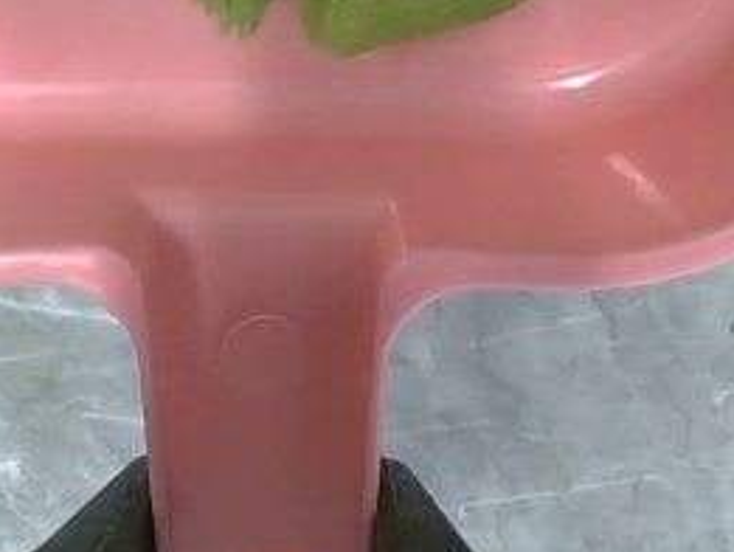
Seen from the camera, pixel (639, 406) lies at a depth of 7.5 in.
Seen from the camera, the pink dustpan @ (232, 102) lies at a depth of 5.3 in.
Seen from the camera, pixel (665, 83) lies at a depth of 5.3 in.
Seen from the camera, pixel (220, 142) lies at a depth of 5.3 in.
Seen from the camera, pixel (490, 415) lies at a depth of 7.5 in.
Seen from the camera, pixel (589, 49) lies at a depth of 5.3 in.
